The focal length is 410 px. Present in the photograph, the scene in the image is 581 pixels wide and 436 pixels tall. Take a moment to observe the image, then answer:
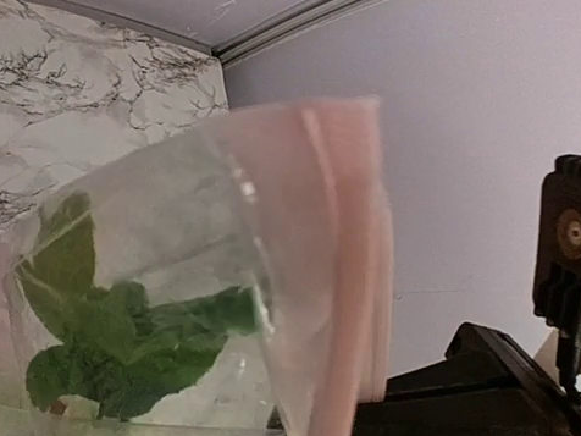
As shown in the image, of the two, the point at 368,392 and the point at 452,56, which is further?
the point at 452,56

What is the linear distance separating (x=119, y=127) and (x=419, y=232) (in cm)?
41.3

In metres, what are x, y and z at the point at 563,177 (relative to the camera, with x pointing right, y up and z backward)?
(0.080, 0.013, -0.103)

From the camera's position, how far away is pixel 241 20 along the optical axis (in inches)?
23.23

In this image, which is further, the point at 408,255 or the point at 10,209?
the point at 408,255

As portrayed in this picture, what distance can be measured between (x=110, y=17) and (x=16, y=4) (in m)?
0.135

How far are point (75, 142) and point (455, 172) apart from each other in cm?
46.7

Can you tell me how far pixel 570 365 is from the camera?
109 millimetres

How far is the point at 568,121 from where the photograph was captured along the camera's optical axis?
0.442 metres

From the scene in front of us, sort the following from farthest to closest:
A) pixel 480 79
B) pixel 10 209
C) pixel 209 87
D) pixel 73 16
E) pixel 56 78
pixel 209 87
pixel 480 79
pixel 73 16
pixel 56 78
pixel 10 209

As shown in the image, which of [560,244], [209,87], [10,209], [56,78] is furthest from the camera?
[209,87]

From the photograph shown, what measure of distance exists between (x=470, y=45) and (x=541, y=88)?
0.372 ft

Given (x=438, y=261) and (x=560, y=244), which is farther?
(x=438, y=261)

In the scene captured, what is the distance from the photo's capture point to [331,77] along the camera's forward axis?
598mm

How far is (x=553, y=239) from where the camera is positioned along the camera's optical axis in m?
0.108

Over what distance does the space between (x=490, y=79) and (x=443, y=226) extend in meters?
0.213

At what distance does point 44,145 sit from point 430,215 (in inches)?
18.86

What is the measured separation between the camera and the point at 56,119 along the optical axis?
0.370 meters

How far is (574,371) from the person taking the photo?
0.108 metres

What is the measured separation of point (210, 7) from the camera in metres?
0.532

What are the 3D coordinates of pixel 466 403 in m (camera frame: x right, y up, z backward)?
(0.051, -0.055, -0.105)

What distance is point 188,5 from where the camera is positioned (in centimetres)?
51.1

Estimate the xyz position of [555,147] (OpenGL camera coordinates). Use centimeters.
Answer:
(34.2, 9.8, -45.4)
